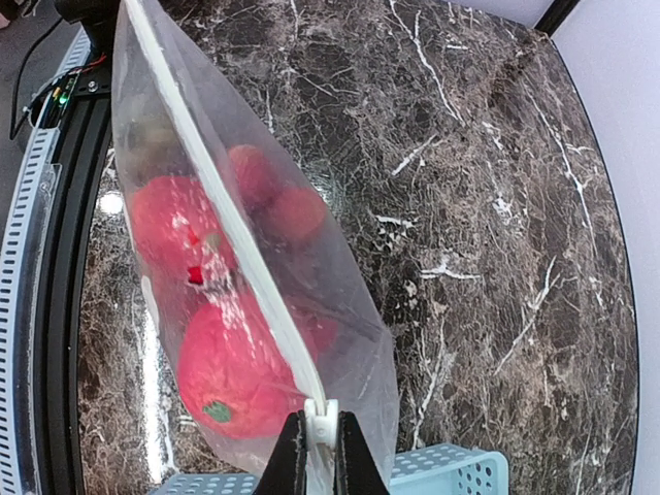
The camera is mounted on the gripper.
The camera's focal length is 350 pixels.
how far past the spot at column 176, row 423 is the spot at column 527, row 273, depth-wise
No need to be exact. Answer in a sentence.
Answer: Subtracting the depth of the spot at column 176, row 423 from that of the spot at column 527, row 273 gives 8 cm.
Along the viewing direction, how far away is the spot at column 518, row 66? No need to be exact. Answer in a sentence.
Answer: Seen from the camera, the spot at column 518, row 66 lies at a depth of 46 cm.
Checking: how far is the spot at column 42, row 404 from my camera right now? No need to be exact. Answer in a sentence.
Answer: Seen from the camera, the spot at column 42, row 404 lies at a depth of 26 cm.
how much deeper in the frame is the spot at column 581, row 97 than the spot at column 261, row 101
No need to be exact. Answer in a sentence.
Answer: The spot at column 581, row 97 is farther from the camera than the spot at column 261, row 101 by 11 cm.
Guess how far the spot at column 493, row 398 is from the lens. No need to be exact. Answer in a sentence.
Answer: Seen from the camera, the spot at column 493, row 398 lies at a depth of 32 cm.
